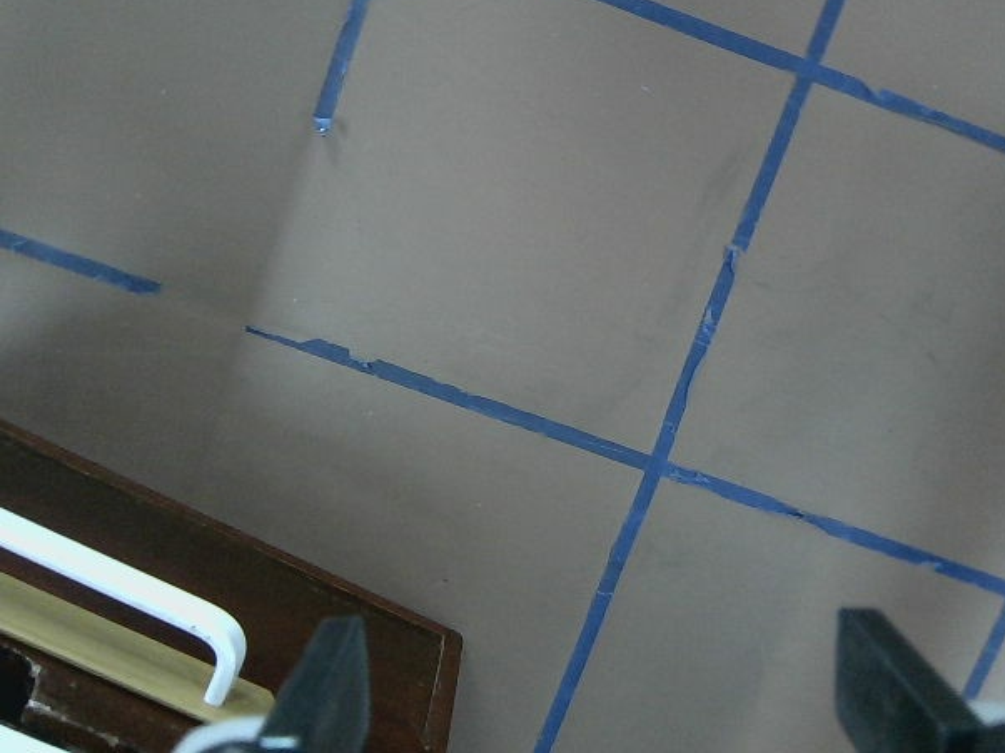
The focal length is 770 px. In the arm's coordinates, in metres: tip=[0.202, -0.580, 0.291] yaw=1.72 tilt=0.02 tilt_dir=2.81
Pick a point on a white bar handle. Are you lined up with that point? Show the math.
White bar handle: at (24, 536)
Spot straight below the gripper: (556, 413)
Offset right in the picture ≈ -0.205 m
Offset up in the picture ≈ -0.018 m
Picture right, in the arm's axes = (cos(yaw), sin(yaw)) = (cos(1.72), sin(1.72)) = (-0.149, 0.989)
Picture up, in the arm's axes = (-sin(yaw), cos(yaw)) = (-0.989, -0.149)
Move = offset right · picture right + offset up · picture up = -0.205 · (-0.149, 0.989) + (-0.018) · (-0.989, -0.149) = (0.048, -0.200) m
Target = tip + move = (0.202, -0.580) + (0.048, -0.200) = (0.250, -0.780) m
Length of the move = √(0.048² + (-0.200)²) = 0.206 m
Lined up (within 0.02 m)? 0.206 ≥ 0.02, so no
